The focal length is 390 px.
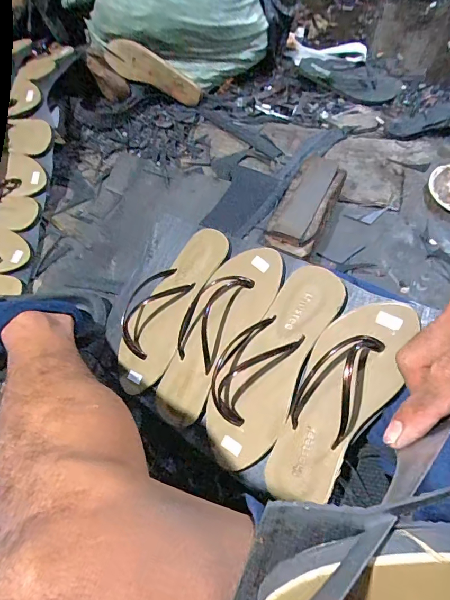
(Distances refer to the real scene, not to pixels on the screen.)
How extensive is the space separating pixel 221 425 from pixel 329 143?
26.05 inches

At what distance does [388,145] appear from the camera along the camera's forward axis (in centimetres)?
85.4

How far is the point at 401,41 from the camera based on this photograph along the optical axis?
4.674 ft

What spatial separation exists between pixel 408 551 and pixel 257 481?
0.330 meters

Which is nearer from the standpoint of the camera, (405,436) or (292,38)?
(405,436)

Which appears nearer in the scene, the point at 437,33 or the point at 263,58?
the point at 263,58

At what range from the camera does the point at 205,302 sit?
501 mm

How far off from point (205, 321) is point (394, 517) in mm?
362

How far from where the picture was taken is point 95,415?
12.35 inches

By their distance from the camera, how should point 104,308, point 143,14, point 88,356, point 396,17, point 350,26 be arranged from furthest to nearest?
point 396,17, point 350,26, point 143,14, point 104,308, point 88,356

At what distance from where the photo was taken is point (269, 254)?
1.628 ft

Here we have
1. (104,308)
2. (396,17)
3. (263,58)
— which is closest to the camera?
(104,308)

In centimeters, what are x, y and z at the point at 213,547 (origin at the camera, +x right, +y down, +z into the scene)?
(-0.6, 12.5, 19.9)

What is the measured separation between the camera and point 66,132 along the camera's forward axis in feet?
2.587

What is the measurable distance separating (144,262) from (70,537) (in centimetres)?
45.2

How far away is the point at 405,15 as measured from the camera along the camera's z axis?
132.9 centimetres

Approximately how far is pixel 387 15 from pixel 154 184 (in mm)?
1040

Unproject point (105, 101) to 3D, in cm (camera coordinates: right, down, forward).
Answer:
(-25.1, -41.7, 82.7)

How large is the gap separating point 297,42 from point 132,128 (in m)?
0.547

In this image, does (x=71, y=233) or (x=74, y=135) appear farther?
(x=74, y=135)

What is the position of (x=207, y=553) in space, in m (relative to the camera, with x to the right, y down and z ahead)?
(-0.009, 0.125, 0.194)

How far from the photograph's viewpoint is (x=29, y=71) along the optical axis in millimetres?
761

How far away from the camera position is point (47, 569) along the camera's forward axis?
0.569 ft
